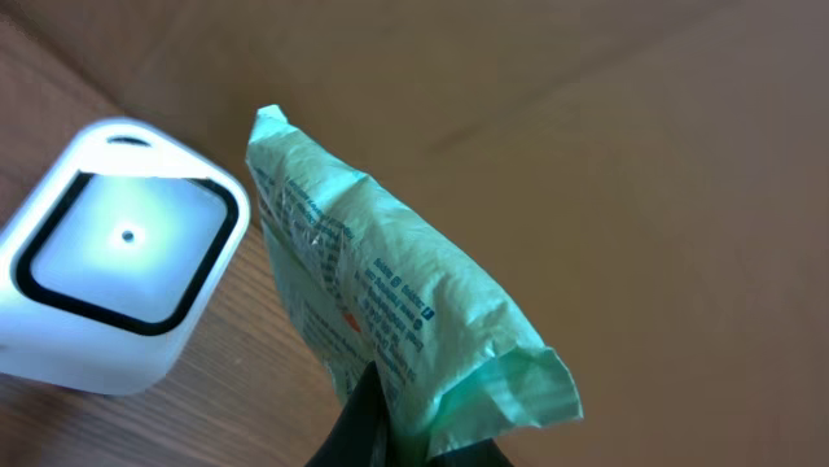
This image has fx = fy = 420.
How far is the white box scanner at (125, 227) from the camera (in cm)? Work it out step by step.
Physical size ~ 14.5 cm
Edges: (44, 380), (173, 138)
Apparent size = sqrt((173 - 44)**2 + (380 - 138)**2) = 274 px
Distance from the camera = focal length * physical size / apparent size = 420 * 14.5 / 274 = 22.2 cm
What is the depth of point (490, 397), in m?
0.069
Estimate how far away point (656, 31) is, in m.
0.189
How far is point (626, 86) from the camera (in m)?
0.209
